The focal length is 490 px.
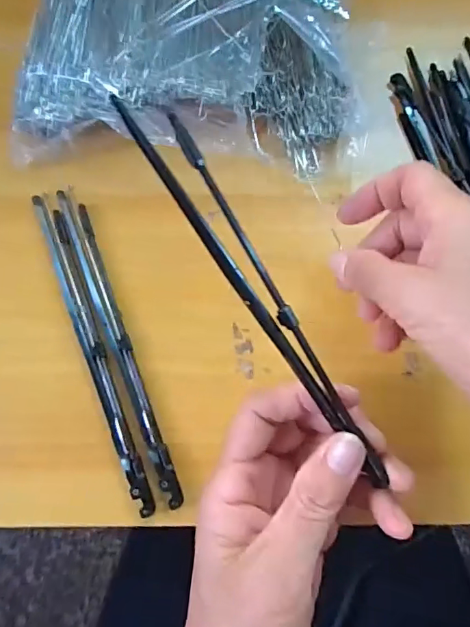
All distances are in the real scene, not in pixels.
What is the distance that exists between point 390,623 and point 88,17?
1.532 feet

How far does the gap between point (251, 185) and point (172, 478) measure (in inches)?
6.52

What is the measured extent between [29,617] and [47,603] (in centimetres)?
2.8

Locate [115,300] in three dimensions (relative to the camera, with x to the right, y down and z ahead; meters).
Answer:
(-0.068, -0.008, 0.277)

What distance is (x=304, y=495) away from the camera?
8.02 inches

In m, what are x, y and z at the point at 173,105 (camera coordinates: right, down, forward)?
(-0.036, -0.122, 0.275)

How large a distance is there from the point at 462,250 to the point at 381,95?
0.176m

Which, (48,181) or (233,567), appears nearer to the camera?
(233,567)

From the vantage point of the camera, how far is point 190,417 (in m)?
0.260

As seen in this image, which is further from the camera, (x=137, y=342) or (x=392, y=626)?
(x=392, y=626)

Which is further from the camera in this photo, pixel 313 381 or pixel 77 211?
pixel 77 211

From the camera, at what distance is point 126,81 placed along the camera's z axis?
27.6 cm

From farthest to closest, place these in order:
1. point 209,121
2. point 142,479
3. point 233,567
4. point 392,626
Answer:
point 392,626, point 209,121, point 142,479, point 233,567

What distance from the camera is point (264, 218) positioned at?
28.5 centimetres

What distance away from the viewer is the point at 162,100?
275 millimetres

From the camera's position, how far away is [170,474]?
0.249 meters

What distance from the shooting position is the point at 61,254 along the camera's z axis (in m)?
0.280

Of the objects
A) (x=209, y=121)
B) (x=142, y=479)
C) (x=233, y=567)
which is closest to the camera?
(x=233, y=567)

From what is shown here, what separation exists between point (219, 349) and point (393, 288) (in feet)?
0.339

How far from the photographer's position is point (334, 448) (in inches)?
8.16

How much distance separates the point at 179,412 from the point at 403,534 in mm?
118

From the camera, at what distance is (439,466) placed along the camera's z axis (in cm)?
25.6

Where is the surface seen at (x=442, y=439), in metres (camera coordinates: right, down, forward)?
(0.107, 0.064, 0.258)
